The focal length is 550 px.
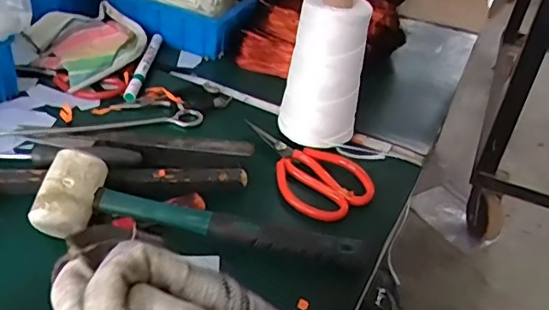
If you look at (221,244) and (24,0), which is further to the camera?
(24,0)

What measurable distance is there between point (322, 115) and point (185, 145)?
15.1cm

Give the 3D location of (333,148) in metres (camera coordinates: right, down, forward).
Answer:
(0.065, -0.007, 0.601)

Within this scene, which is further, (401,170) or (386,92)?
(386,92)

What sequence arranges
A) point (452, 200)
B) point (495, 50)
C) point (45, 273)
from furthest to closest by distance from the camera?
point (495, 50), point (452, 200), point (45, 273)

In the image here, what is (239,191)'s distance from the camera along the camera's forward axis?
54.0 centimetres

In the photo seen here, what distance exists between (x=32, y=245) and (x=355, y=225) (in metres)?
0.30

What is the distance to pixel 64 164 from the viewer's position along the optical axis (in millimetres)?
470

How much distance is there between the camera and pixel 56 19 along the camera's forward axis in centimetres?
67.8

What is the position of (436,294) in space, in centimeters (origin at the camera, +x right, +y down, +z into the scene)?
(43.5, 37.3, 147.5)

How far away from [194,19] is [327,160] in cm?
27.9

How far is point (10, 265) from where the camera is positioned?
1.552ft

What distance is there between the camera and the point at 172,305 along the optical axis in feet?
0.69

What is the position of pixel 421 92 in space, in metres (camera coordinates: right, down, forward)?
(0.213, -0.090, 0.800)

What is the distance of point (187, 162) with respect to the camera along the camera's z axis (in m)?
0.57

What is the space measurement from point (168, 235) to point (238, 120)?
19.2cm

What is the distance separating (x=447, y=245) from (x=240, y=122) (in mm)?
1143

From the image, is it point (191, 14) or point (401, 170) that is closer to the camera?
point (401, 170)

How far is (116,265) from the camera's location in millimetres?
209

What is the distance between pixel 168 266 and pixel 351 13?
1.234 feet

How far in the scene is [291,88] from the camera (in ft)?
1.94

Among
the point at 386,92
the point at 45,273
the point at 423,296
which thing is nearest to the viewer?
the point at 45,273

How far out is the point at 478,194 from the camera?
1522 mm
